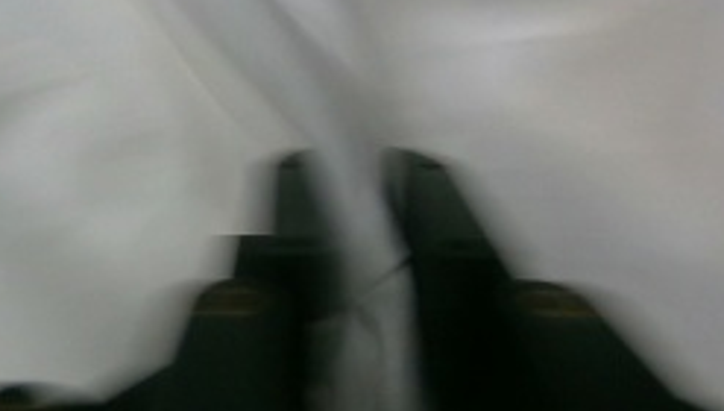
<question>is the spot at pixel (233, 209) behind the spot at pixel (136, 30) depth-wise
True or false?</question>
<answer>False.</answer>
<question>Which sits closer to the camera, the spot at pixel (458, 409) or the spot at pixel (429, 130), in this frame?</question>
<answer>spot at pixel (458, 409)</answer>
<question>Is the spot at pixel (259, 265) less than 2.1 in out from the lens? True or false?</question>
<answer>False.</answer>
